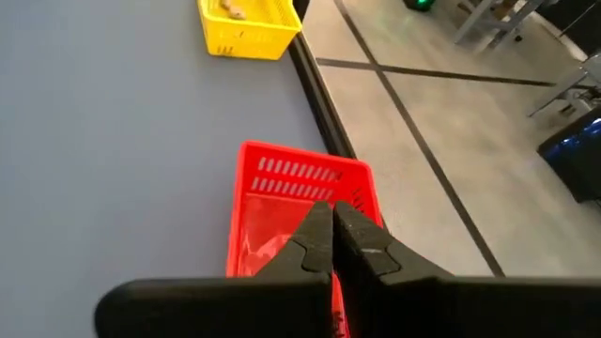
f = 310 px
depth from camera for the surface at column 358, row 38
In centimetres, please. Roughly is fine. Don't use digits. two hundred seventeen centimetres
Check: the surface at column 582, row 110 nearer than 170 centimetres to camera? Write 1 for yes and 0 for no. 0
How long would a straight line from the surface at column 554, row 129 to the surface at column 448, row 90 be (centimetres)? Roughly is fine. Don't use digits. one hundred one centimetres
